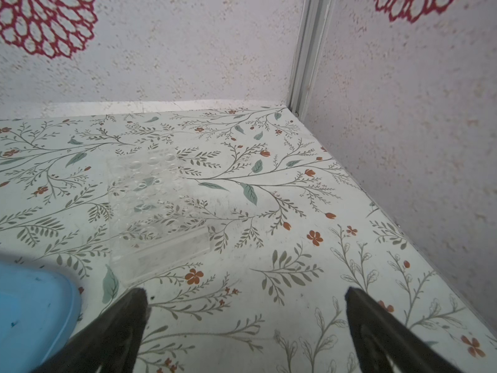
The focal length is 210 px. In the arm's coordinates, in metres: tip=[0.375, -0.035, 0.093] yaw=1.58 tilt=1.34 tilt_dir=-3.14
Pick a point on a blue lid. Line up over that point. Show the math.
Blue lid: pixel (16, 306)
Spot straight below the gripper: (240, 354)
Gap right in the image ~ -0.163 m
Gap up in the image ~ 0.022 m
Image right, in the arm's axes = (cos(yaw), sin(yaw)) = (cos(1.58), sin(1.58)) = (-0.009, 1.000)
Image up, in the arm's axes = (-sin(yaw), cos(yaw)) = (-1.000, -0.009)
Move = gap right * image right + gap up * image up = -0.163 * (-0.009, 1.000) + 0.022 * (-1.000, -0.009) = (-0.021, -0.163) m
Target = tip + move = (0.375, -0.035) + (-0.021, -0.163) = (0.354, -0.198) m
Length of the move = sqrt((-0.021)**2 + (-0.163)**2) = 0.164 m
Lined up before moving (within 0.02 m)? 0.164 >= 0.02, so no
